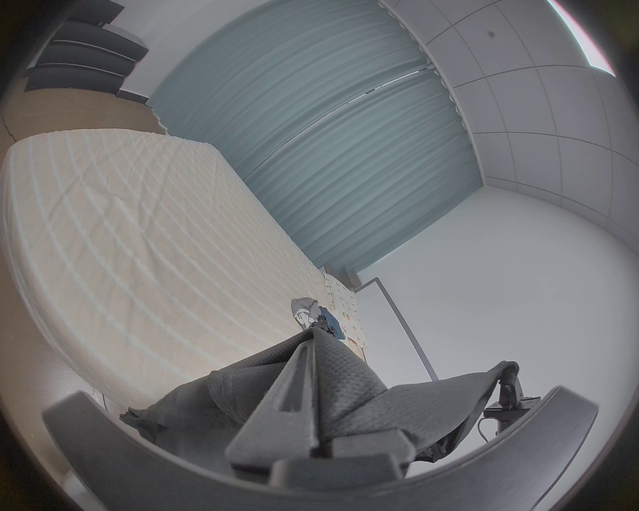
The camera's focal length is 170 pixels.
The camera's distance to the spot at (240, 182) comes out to 1.3 m.
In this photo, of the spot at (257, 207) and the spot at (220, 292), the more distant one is the spot at (257, 207).
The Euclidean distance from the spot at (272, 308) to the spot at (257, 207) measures 0.9 m.
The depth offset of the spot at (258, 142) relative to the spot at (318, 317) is 0.6 m.
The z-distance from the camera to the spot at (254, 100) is 1.3 m.
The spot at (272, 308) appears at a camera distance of 0.7 m.
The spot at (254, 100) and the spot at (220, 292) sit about 1.8 m from each other.
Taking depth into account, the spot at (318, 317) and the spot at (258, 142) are 1.6 m apart.
